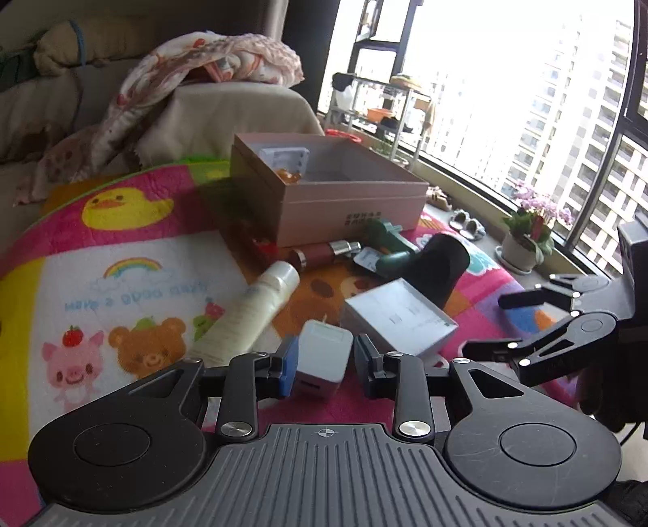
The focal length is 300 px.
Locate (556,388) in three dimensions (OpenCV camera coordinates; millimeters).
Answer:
(213, 111, 201)

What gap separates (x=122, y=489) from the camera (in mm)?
35

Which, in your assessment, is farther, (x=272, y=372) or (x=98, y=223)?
(x=98, y=223)

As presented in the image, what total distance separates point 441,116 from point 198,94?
2410mm

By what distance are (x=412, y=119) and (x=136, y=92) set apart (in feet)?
7.324

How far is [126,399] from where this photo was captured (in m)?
0.061

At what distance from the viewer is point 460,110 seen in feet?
6.919

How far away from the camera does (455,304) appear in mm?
282

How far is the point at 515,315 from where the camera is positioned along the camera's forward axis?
11.23 inches

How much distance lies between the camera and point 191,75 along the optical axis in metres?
0.424

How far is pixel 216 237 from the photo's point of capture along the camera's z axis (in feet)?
0.967

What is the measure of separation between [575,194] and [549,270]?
60.2 centimetres

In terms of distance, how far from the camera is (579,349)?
5.39 inches

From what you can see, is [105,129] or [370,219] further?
[105,129]

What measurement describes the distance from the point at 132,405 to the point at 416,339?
181mm

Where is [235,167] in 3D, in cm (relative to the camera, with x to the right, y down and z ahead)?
(-12.2, -13.8, 39.0)

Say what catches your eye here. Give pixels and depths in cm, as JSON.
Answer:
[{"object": "black tapered cup", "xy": [442, 264], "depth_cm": 27.6}, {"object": "flower pot", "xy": [523, 251], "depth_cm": 146.9}, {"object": "cream tube", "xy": [251, 312], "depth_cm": 18.6}, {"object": "maroon cylinder", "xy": [320, 258], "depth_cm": 27.8}, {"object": "green toy", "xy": [389, 243], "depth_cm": 33.0}, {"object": "blanket", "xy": [211, 61], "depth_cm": 40.5}]

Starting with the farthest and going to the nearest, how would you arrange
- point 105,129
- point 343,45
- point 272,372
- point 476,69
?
point 343,45
point 476,69
point 105,129
point 272,372
